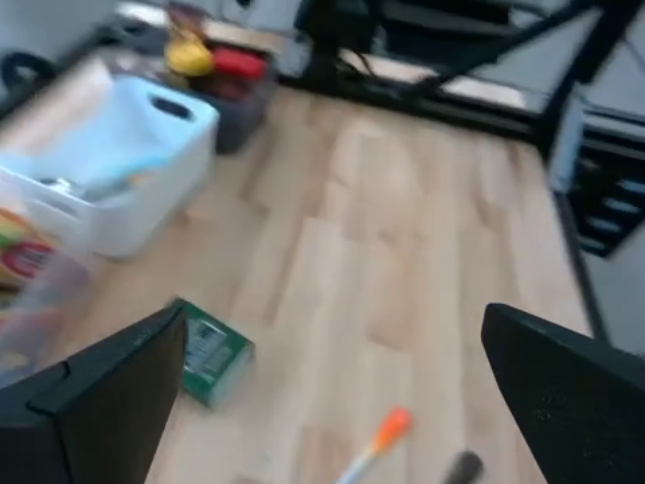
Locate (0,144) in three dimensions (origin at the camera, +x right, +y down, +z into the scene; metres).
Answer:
(-0.388, -0.117, 0.499)

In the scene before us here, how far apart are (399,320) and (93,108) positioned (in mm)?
490

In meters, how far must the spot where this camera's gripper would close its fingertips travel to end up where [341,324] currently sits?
0.313

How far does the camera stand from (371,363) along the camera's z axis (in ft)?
1.295

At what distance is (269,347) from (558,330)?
12.66 inches

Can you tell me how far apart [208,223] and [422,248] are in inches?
9.56

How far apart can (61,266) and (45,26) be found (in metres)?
2.893

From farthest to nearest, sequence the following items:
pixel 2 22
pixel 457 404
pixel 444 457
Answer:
pixel 2 22 → pixel 457 404 → pixel 444 457

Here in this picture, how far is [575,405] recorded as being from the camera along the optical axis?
0.258 ft

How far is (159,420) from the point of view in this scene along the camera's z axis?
89 millimetres

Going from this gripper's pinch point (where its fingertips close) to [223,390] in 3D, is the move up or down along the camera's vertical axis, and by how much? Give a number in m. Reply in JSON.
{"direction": "down", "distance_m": 0.097}

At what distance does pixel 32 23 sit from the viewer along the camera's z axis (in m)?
2.475

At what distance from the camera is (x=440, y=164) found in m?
0.626

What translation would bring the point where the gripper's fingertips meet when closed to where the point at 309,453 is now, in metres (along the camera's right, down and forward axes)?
(-0.014, 0.143, 0.223)

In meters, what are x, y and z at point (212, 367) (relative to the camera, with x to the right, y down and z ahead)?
(-0.085, 0.098, 0.333)

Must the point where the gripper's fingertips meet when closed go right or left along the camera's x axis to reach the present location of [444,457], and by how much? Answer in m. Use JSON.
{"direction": "right", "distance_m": 0.093}

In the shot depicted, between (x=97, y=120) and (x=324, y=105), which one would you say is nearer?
(x=97, y=120)

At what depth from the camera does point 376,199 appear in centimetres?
55.0

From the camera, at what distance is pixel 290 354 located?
1.269ft

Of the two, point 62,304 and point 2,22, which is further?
point 2,22

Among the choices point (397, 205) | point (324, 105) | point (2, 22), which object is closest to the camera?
point (397, 205)

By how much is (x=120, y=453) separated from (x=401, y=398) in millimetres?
336

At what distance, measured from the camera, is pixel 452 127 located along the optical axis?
70.0 cm

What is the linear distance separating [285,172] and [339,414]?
309mm

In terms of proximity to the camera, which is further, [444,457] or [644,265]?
[644,265]

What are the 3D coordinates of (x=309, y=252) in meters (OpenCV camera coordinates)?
(-0.014, 0.011, 0.473)

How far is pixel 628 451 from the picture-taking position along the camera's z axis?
0.069 meters
